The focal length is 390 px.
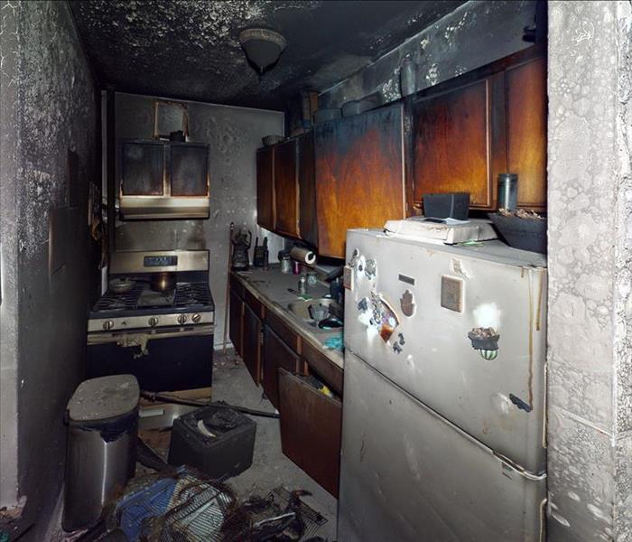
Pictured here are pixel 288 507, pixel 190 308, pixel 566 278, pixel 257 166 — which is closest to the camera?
pixel 566 278

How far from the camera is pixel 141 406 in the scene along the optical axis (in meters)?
2.86

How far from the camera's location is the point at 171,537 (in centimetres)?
159

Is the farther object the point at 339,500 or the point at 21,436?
the point at 339,500

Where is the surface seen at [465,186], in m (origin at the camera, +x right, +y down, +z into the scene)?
(0.63, -0.36, 1.64)

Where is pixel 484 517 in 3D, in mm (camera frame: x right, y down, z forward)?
(440, 643, 1015)

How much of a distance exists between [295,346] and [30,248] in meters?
1.46

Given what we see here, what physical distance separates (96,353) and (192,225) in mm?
1731

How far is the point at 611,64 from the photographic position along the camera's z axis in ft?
2.46

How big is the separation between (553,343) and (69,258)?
233cm

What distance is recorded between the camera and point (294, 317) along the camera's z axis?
2562 mm

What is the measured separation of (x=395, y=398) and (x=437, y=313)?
38cm

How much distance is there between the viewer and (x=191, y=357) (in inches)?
118

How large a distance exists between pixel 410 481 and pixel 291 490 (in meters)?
1.21

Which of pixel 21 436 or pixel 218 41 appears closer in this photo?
pixel 21 436

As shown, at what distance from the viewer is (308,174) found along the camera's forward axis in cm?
282

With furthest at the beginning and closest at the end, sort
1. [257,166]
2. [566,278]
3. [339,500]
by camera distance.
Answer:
[257,166] > [339,500] > [566,278]

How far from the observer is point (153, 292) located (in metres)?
3.52

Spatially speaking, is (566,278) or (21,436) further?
(21,436)

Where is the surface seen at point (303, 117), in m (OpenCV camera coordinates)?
(-0.11, -1.39, 3.52)

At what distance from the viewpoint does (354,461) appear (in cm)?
160

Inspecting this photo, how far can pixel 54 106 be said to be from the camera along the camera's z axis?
5.89 feet

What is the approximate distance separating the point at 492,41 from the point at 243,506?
2607 mm
